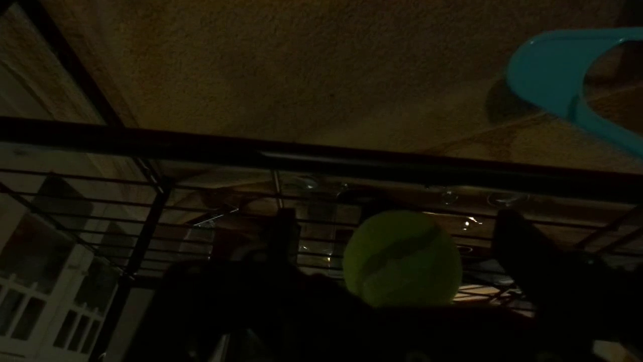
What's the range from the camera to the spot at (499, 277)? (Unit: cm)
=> 61.6cm
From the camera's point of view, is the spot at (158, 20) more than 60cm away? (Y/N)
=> N
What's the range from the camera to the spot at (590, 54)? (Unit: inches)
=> 7.6in
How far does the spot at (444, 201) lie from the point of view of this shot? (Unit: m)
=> 0.451m
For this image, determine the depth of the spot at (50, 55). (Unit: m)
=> 0.302m
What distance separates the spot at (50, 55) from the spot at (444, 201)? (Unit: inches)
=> 16.5in
